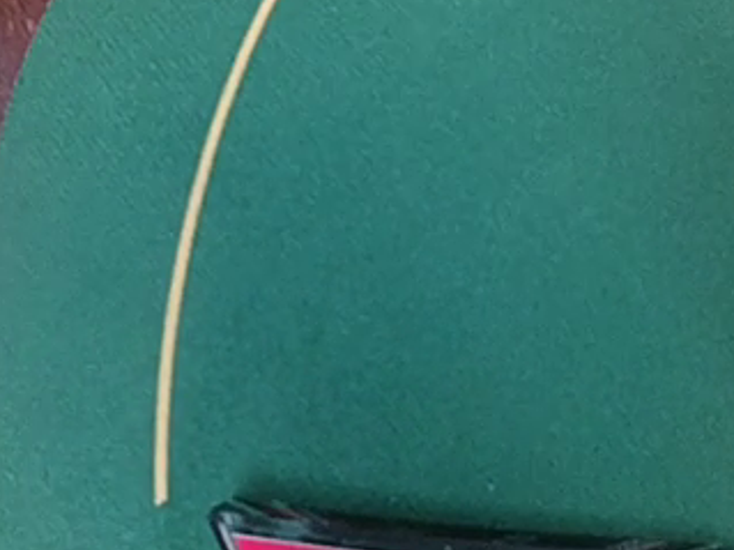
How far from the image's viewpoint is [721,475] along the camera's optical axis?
0.097 meters

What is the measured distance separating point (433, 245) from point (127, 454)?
0.052m

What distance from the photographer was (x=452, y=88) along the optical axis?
0.107 metres

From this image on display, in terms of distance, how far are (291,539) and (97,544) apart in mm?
33

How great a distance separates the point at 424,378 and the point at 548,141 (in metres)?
0.037

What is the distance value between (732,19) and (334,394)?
8.1cm

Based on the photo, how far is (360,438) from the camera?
10.2cm

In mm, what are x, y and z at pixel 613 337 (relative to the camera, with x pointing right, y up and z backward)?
(33, -8, -100)

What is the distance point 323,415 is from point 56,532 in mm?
44

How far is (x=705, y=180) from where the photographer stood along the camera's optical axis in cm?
10.2

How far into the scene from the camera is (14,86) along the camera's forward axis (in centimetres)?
11.4

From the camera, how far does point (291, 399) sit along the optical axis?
0.103 meters

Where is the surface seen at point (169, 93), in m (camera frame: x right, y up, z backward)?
(-0.029, 0.027, -0.111)

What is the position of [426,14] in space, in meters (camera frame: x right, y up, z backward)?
(0.008, 0.038, -0.109)

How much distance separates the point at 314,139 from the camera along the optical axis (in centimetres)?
10.8

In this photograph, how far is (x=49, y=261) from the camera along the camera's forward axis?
11.0 cm

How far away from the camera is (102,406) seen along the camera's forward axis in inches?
4.17

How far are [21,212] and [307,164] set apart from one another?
0.146 feet
